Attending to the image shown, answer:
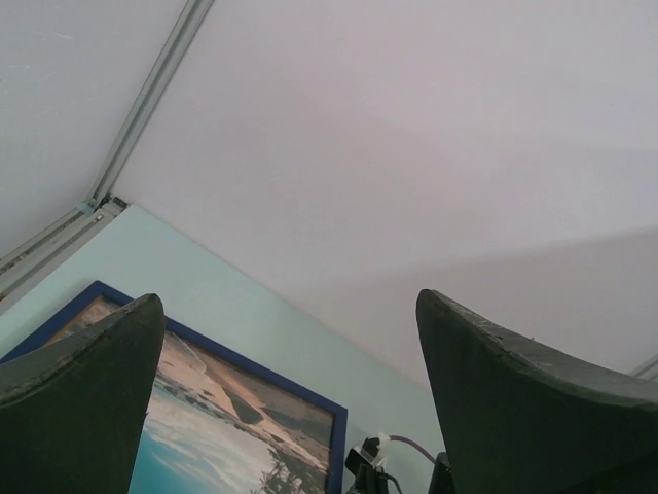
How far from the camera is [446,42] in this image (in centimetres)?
74.1

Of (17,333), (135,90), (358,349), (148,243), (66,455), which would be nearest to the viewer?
(66,455)

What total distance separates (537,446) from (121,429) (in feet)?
0.306

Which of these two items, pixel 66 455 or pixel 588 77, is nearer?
pixel 66 455

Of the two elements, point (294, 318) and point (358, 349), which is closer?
point (294, 318)

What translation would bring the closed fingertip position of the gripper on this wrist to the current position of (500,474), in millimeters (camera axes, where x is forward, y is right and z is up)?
(-56, 48, -29)

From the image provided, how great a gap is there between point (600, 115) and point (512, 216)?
219 millimetres

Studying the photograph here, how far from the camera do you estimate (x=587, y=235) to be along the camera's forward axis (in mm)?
892

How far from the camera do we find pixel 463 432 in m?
0.113

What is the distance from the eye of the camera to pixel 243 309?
0.861 m

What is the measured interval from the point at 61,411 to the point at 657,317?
3.821 ft

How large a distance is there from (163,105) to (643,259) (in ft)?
3.194

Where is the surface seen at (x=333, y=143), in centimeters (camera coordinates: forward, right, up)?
(82.1, 0.7, 19.1)

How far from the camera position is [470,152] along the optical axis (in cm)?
82.4

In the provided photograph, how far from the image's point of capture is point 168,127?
2.669 feet

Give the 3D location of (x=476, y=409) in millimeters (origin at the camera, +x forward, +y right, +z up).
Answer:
(105, 34, -38)

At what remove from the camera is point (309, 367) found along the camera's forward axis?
85.9cm

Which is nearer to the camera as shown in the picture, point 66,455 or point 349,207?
point 66,455

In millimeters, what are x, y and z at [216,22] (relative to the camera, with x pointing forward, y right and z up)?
(734, -192, 381)

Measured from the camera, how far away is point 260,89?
0.781 metres

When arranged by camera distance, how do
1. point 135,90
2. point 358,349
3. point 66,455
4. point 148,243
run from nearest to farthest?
point 66,455
point 135,90
point 148,243
point 358,349

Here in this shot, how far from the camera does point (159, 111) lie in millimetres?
801

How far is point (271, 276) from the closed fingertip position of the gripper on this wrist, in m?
0.809

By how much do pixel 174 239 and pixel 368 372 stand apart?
508 mm

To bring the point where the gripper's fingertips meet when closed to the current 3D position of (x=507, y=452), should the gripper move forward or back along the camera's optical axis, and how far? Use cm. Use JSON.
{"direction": "back", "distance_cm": 5.8}

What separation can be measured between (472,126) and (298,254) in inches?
16.16

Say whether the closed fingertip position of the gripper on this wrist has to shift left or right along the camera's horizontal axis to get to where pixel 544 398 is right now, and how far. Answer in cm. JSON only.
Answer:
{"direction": "right", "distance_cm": 4.9}
